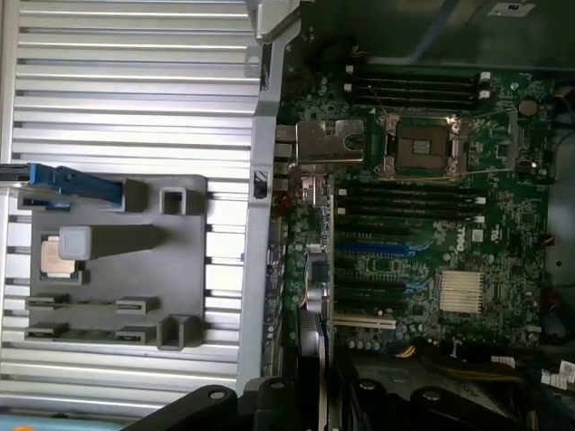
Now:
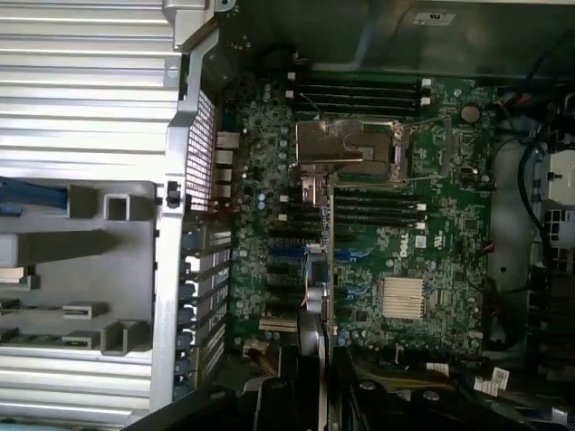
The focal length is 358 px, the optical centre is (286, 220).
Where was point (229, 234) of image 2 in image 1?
[287, 227]
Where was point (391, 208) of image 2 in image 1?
[448, 202]
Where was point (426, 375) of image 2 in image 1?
[490, 368]
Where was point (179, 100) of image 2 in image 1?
[261, 91]
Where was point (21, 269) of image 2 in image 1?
[72, 263]
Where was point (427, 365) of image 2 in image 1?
[492, 358]
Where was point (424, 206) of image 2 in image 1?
[483, 200]
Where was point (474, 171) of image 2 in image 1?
[533, 165]
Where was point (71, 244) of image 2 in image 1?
[130, 238]
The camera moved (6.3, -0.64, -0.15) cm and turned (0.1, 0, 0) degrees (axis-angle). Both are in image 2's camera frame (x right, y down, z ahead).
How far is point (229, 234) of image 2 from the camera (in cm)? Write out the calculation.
Same point in image 1: (287, 227)
Lens distortion: small
Without the rotation = (287, 227) rotated by (-0.1, 0, 0) degrees = (287, 228)
Shift in x = 287 - 229 = 58 px
Pixels from centre = 287 - 286 = 1 px
Depth = (focal length × move right - pixels from centre × move ahead) / shift = (358 × 6.3 - 1 × (-0.15)) / 58 = (2255.4 - (-0.15)) / 58 = 2255.55 / 58 = 38.9 cm
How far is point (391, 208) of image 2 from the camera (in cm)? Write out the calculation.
Same point in image 1: (448, 202)
Lens distortion: small
Without the rotation = (448, 202) rotated by (-0.1, 0, 0) degrees = (448, 203)
Shift in x = 448 - 391 = 57 px
Pixels from centre = 448 - 286 = 162 px
Depth = (focal length × move right - pixels from centre × move ahead) / shift = (358 × 6.3 - 162 × (-0.15)) / 57 = (2255.4 - (-24.3)) / 57 = 2279.7 / 57 = 40.0 cm
